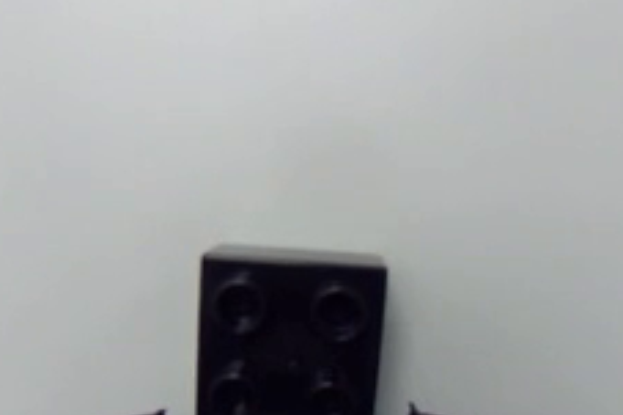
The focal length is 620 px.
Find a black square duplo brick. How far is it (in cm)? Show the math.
Pixel: (289, 298)
Opposite edges: (199, 335), (380, 348)
Apparent size = √((380 - 199)² + (348 - 335)²) = 181 px
True size ≈ 3.6 cm
Depth = focal length · true size / apparent size = 620 · 3.6 / 181 = 12.3 cm
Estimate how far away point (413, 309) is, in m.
0.12
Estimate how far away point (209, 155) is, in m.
0.12
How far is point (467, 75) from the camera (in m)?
0.11
